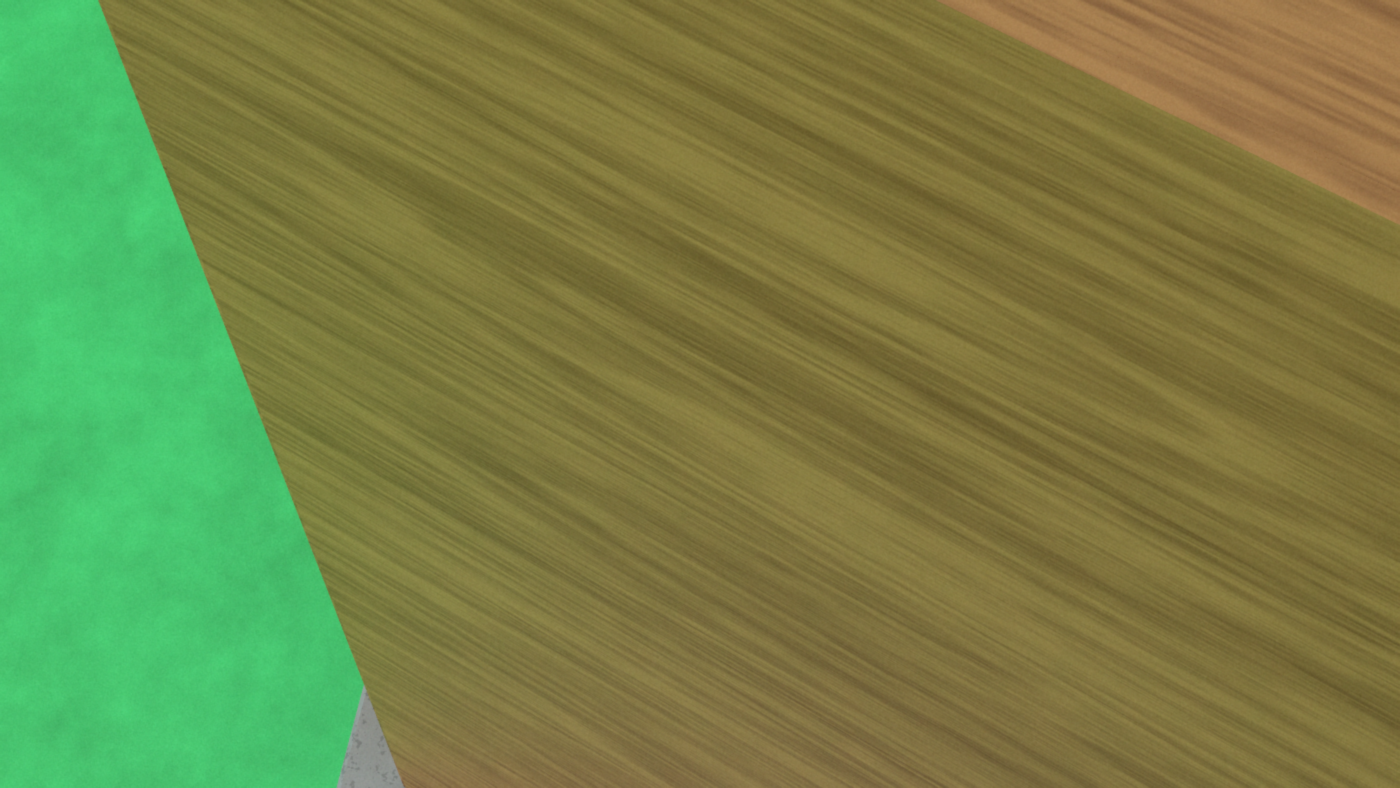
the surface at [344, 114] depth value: 39 cm
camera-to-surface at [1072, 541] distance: 37 cm
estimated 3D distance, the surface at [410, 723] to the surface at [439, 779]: 5 cm
